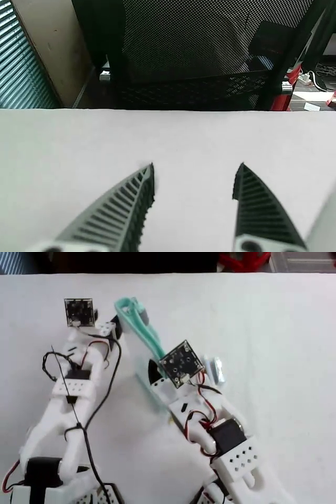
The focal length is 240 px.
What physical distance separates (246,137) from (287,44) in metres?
0.300

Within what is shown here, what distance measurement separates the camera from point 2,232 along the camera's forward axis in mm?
243

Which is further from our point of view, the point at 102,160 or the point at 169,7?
the point at 169,7

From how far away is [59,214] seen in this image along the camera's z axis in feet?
0.854

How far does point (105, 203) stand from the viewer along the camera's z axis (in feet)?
0.316

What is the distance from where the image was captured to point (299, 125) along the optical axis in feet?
1.267

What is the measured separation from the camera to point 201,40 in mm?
524

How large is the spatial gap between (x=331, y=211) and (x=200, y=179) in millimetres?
152

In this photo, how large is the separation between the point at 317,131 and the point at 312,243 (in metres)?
0.194

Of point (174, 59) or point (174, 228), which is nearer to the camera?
point (174, 228)

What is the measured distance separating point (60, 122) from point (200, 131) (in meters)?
0.224

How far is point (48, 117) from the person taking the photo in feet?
1.295

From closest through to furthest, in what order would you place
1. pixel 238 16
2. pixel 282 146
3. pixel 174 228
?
pixel 174 228 → pixel 282 146 → pixel 238 16

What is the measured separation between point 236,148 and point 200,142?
2.14 inches

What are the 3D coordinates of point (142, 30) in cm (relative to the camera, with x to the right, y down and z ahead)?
(-5.6, -20.5, 50.4)

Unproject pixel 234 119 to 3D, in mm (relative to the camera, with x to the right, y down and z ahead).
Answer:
(110, -13, 396)

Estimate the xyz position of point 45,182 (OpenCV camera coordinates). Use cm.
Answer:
(-15.1, 6.8, 29.3)

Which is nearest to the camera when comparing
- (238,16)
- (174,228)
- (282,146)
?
(174,228)

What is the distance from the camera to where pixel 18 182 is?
0.956 ft

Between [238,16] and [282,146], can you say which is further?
[238,16]

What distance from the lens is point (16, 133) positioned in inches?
14.12

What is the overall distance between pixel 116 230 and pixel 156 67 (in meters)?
0.517

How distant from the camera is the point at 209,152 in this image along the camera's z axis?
33.8cm
